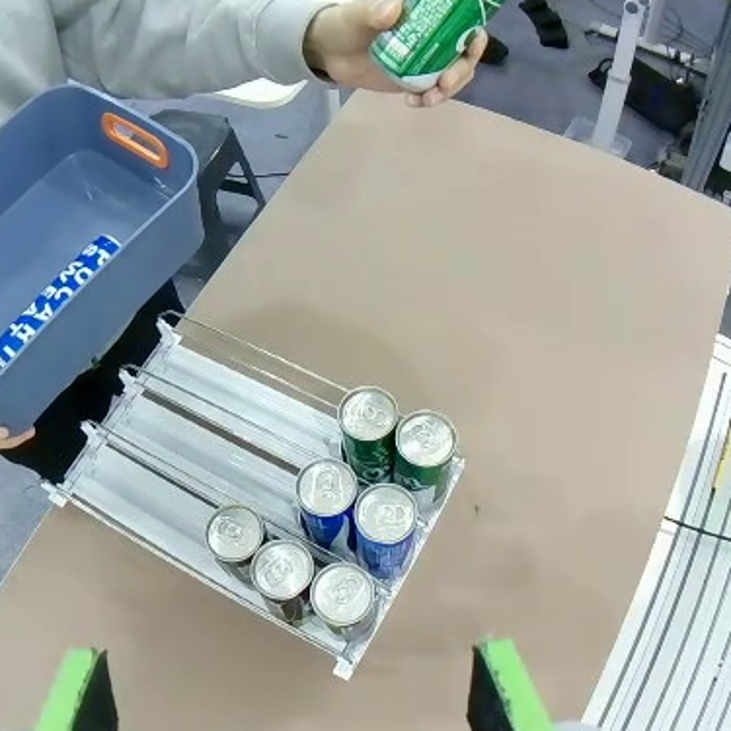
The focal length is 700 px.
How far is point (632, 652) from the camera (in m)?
0.738
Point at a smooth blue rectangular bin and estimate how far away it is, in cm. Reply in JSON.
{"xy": [28, 260], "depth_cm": 60.9}
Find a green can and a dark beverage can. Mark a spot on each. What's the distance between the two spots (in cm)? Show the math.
Green can: at (427, 435), depth: about 58.3 cm
Dark beverage can: at (326, 486), depth: about 57.5 cm
Gap in the image plane: about 9.5 cm
Depth gap = 58.3 - 57.5 = 0.8 cm
Distance = sqrt(gap in the image plane^2 + depth gap^2) = sqrt(9.5^2 + 0.8^2) = 9.5 cm
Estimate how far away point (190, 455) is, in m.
0.751
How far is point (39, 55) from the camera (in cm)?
59.4
